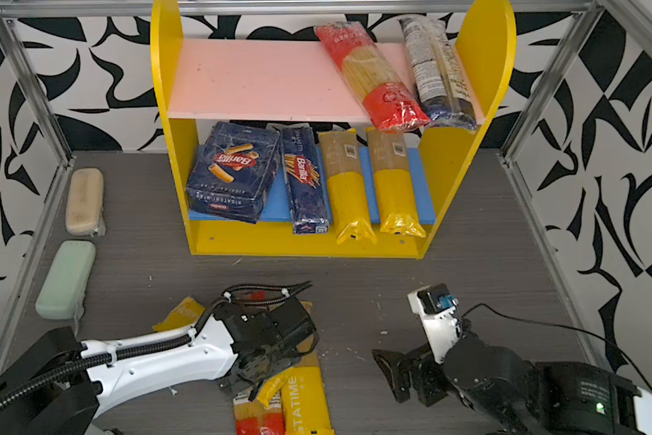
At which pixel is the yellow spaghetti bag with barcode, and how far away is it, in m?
(396, 185), 0.949 m
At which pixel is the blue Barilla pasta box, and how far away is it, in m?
(230, 163), 0.926 m
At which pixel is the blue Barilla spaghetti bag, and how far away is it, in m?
(307, 191), 0.916 m
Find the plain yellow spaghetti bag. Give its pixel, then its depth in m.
(338, 148), 1.007 m
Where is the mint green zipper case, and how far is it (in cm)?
(61, 296), 93.0 cm
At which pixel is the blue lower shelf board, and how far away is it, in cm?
(416, 161), 100.9 cm
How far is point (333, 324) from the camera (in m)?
0.931
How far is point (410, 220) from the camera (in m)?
0.880
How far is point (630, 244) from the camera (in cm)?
86.7
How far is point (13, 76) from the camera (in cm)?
105.6
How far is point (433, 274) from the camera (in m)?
1.004
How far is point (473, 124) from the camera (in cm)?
69.7
